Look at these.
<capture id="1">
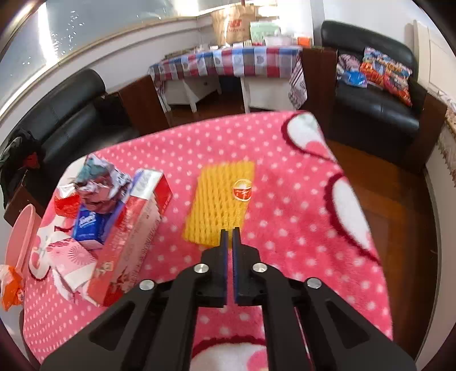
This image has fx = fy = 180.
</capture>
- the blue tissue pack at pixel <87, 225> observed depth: 0.148 m
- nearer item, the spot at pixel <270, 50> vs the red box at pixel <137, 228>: the red box at pixel <137, 228>
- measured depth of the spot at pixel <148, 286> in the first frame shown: 0.063 m
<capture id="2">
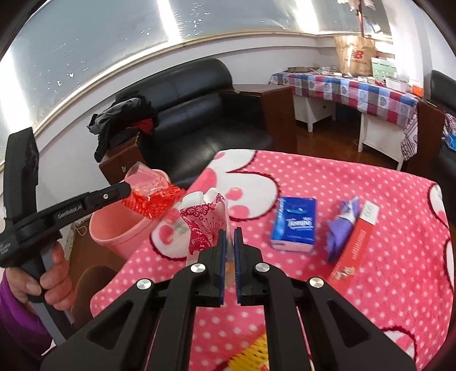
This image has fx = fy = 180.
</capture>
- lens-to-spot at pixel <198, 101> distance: 1.017 m
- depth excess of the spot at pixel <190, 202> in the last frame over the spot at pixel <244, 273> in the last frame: 0.081 m
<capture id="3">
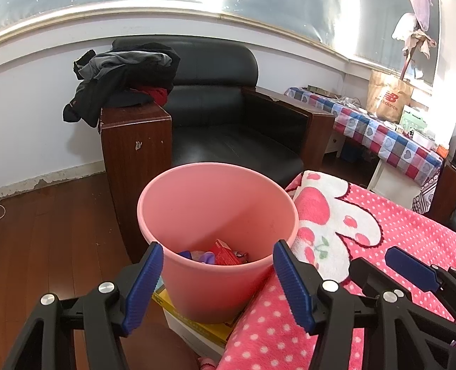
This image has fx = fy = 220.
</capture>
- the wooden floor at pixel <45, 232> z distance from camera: 0.746 m
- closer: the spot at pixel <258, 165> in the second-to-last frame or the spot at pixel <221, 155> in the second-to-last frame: the spot at pixel <258, 165> in the second-to-last frame
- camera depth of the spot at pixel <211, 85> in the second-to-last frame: 1.022 m
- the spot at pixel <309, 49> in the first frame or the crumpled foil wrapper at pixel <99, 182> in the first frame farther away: the spot at pixel <309, 49> in the first frame
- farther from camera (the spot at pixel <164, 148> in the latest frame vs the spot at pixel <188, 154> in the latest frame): the spot at pixel <188, 154> in the latest frame
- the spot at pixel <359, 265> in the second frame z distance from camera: 0.127 m
